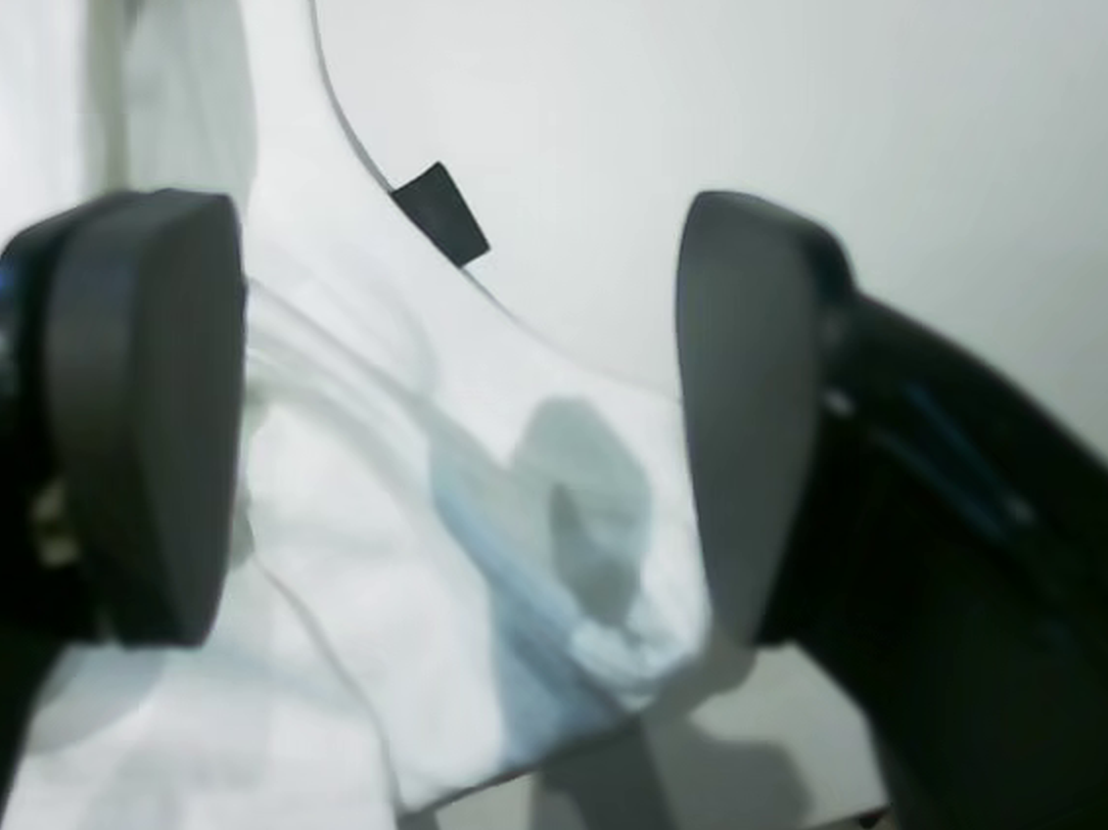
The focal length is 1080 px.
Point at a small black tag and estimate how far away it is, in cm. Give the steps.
Pixel: (431, 202)
Opposite edges: (415, 176), (471, 259)
Size in pixels = √((471 − 415)² + (259 − 176)²) = 100 px
Physical size ≈ 2.1 cm
Distance from the camera = focal length × physical size / size in pixels = 1080 × 2.1 / 100 = 22.7 cm
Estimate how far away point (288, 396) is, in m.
0.21
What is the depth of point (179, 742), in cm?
20.5
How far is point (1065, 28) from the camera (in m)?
0.19
